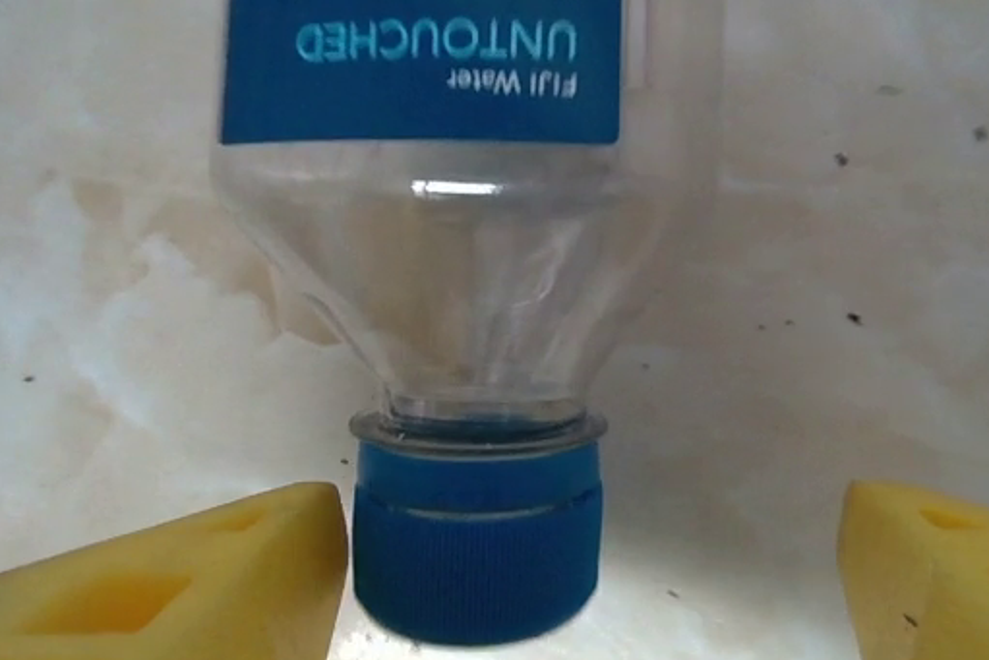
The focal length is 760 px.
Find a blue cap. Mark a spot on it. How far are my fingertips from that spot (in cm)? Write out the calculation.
Where the fingertips would meet: pixel (593, 520), depth ≈ 9.3 cm
Blue cap: pixel (475, 548), depth ≈ 8.2 cm
Ahead = object depth - fingertip depth = 8.2 - 9.3 = -1.1 cm
Right of the fingertips ≈ -1.3 cm
Down from the fingertips ≈ -0.1 cm
Straight-line distance = √(ahead² + right² + down²) = √((-1.1)² + (-1.3)² + (-0.1)²) = 1.7 cm
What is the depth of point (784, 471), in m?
0.117
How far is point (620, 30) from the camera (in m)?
0.069
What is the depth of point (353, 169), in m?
0.070
